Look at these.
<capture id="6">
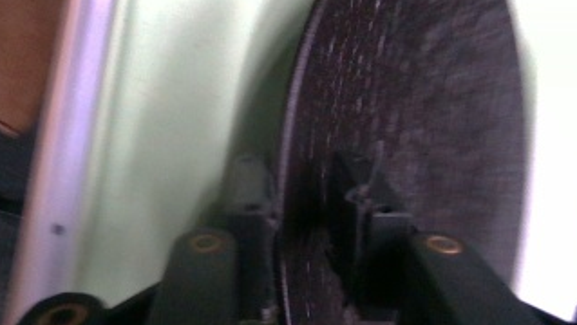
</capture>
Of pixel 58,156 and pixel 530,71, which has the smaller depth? pixel 58,156
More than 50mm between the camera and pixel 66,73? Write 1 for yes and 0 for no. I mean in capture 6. 1
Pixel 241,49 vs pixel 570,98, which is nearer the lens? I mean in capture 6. pixel 241,49
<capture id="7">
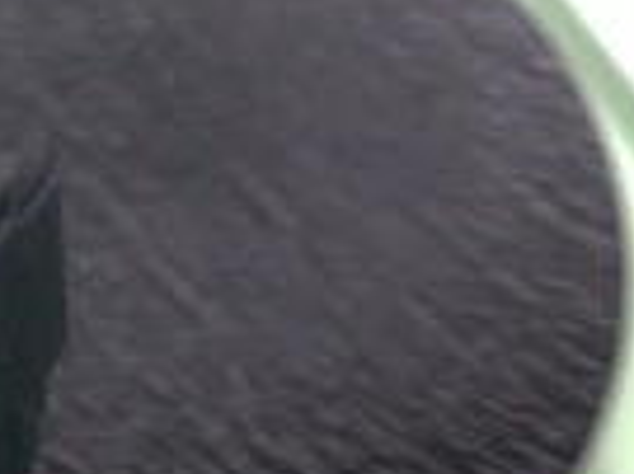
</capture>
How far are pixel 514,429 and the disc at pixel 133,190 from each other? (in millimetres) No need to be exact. 98
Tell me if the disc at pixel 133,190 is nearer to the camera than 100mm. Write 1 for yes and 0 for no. 0
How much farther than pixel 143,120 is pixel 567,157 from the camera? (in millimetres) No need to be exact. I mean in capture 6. 237
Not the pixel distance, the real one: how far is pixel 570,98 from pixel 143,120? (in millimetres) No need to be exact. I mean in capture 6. 368
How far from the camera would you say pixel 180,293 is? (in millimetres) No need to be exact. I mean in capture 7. 221
